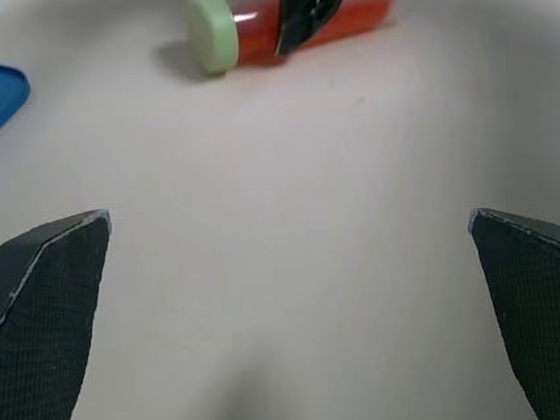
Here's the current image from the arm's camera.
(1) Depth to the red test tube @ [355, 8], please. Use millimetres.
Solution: 253 mm
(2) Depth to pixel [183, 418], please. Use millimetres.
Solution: 137 mm
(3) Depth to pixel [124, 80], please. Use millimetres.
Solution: 233 mm
